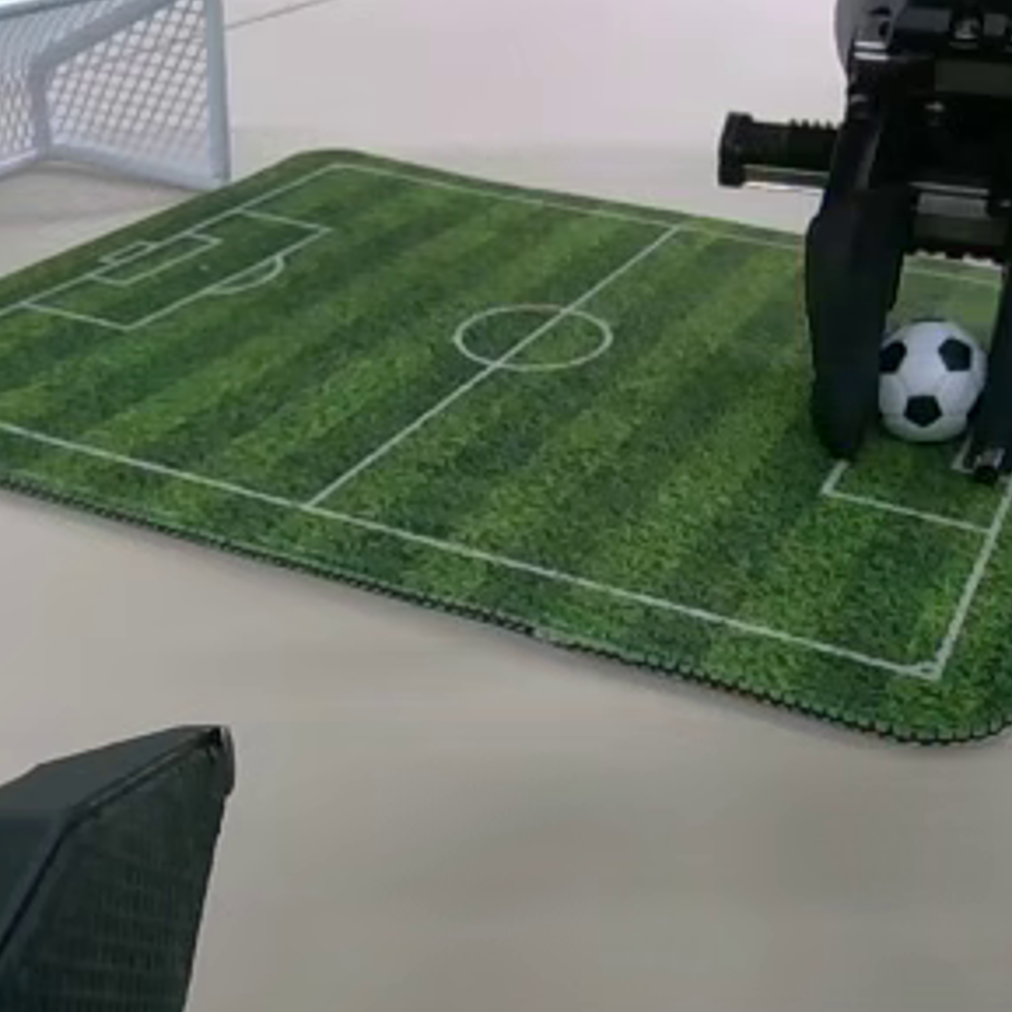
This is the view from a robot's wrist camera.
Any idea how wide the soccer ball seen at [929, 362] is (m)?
0.018 m

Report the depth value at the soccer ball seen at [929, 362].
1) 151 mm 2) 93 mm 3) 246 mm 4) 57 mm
3) 246 mm

